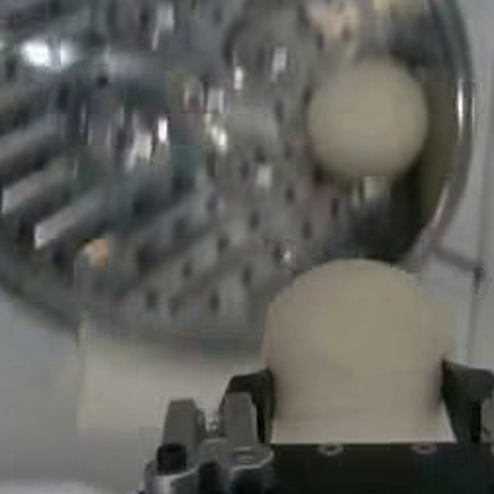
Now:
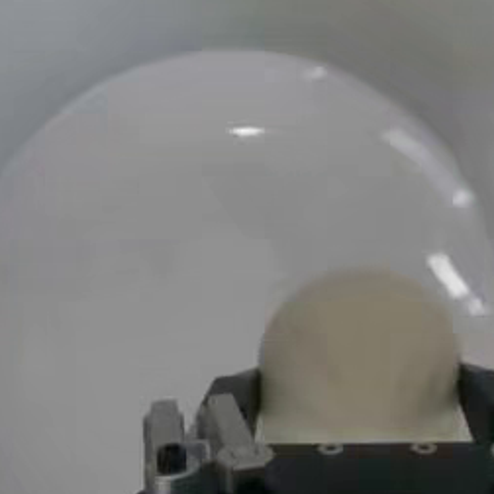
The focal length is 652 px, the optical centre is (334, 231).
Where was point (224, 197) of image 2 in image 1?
out of view
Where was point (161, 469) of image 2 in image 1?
on the gripper
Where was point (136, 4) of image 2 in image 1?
out of view
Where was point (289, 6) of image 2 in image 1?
[68, 417]
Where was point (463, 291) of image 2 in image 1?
out of view
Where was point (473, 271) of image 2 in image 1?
out of view
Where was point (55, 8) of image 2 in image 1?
out of view
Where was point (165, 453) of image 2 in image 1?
on the gripper
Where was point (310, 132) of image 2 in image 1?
out of view
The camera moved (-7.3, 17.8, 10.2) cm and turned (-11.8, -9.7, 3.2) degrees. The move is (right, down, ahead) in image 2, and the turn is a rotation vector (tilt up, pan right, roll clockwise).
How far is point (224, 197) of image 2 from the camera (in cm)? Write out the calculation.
In image 1: out of view, so can't triangulate
Estimated depth: about 38.2 cm
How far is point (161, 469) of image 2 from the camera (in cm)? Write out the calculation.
In image 1: it moves with the camera, so can't triangulate
Estimated depth: about 15.1 cm
